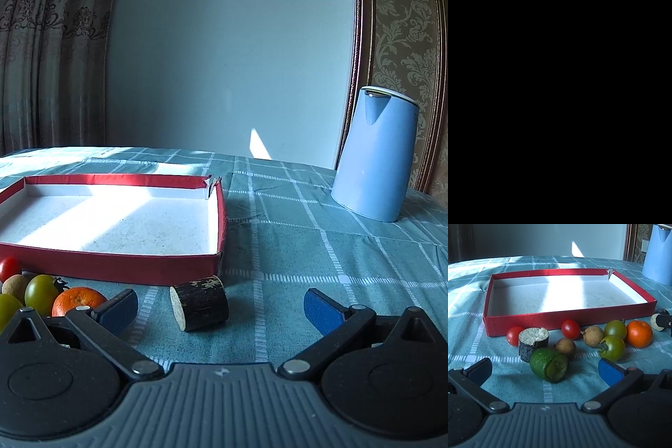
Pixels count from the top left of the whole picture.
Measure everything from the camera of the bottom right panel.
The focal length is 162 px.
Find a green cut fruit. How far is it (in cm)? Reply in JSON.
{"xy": [549, 368], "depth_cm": 14.5}
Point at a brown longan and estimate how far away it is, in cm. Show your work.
Location: (566, 346)
Edges: (558, 341), (575, 352)
Size in the image = sqrt((575 - 558)^2 + (352 - 341)^2) = 20 px
Actual size: about 2.4 cm
Depth = focal length * actual size / size in the image = 162 * 2.4 / 20 = 19.4 cm
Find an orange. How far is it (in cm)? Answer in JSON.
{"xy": [639, 333], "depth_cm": 19.5}
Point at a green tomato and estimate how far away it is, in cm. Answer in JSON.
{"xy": [611, 348], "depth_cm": 17.1}
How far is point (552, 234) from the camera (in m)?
1.075
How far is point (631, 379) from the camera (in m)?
0.077
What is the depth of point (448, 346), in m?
0.192
